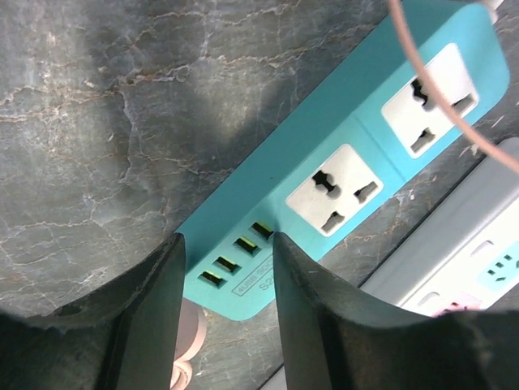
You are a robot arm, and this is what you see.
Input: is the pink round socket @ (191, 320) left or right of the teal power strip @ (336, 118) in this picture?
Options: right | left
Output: left
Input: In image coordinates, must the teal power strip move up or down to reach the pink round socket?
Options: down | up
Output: down
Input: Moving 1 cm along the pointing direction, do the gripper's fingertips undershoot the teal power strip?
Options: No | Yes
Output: Yes
